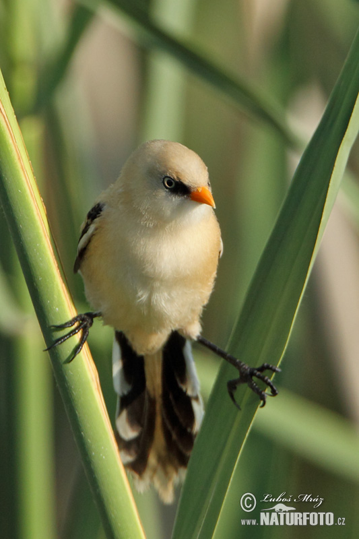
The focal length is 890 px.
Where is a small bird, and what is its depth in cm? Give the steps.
Position in the image: (154, 304)
Opposite edges: (149, 143), (165, 501)
Apparent size = √((165 - 149)² + (501 - 143)²) = 358 px
Actual size ≈ 12.5 cm
Depth = focal length · actual size / apparent size = 890 · 12.5 / 358 = 31.1 cm
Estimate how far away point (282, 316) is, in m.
0.232
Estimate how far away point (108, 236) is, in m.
0.305
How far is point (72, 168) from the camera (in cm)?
30.2
